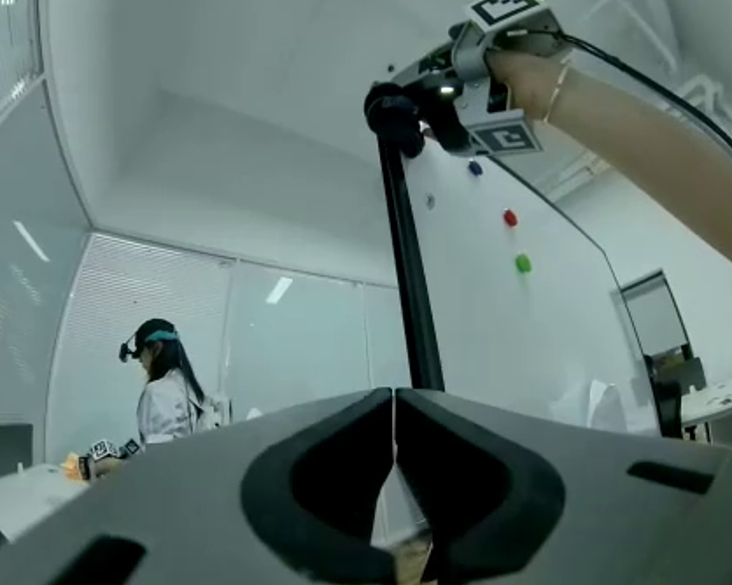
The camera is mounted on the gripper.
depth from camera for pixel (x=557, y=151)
Around 6.4 ft
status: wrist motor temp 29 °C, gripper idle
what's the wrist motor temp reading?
29 °C
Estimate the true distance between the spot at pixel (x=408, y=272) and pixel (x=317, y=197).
Around 8.6 ft
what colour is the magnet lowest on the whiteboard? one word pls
Green
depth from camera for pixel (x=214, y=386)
Around 5.6 ft
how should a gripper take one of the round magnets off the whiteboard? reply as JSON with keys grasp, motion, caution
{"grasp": "pinch the magnet by its sides", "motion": "pull straight away from the board", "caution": "don't scrape the board with the fingertips"}
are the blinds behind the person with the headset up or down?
Down, covering the glass
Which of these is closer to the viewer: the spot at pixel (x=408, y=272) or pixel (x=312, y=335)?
The spot at pixel (x=408, y=272)
